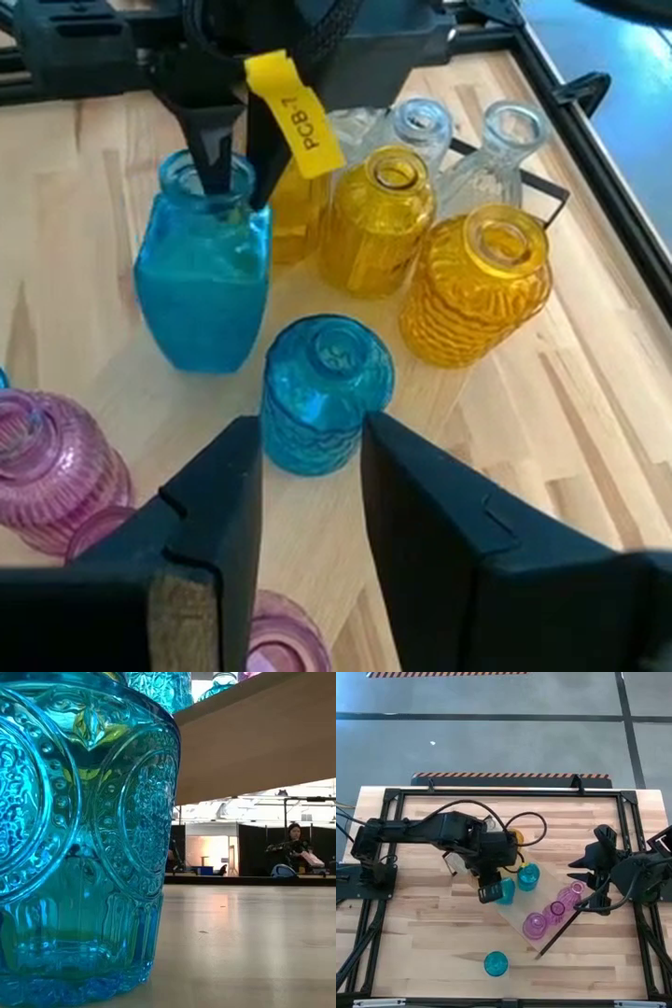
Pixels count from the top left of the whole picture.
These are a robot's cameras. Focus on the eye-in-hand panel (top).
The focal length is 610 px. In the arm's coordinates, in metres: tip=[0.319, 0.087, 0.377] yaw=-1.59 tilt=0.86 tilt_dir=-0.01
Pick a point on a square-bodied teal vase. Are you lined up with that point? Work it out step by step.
Square-bodied teal vase: at (202, 280)
Going straight down, the gripper lands at: (275, 593)
Offset right in the image ~ -0.037 m
Offset up in the image ~ 0.127 m
Image right, in the arm's axes = (cos(yaw), sin(yaw)) = (cos(-1.59), sin(-1.59)) = (-0.019, -1.000)
Image up, in the arm's axes = (-sin(yaw), cos(yaw)) = (1.000, -0.019)
Move = offset right * image right + offset up * image up = -0.037 * (-0.019, -1.000) + 0.127 * (1.000, -0.019) = (0.128, 0.035) m
Target = tip + move = (0.319, 0.087) + (0.128, 0.035) = (0.447, 0.122) m
Distance to move = sqrt(0.128**2 + 0.035**2) = 0.133 m
Lined up (within 0.02 m)? 0.133 >= 0.02, so no
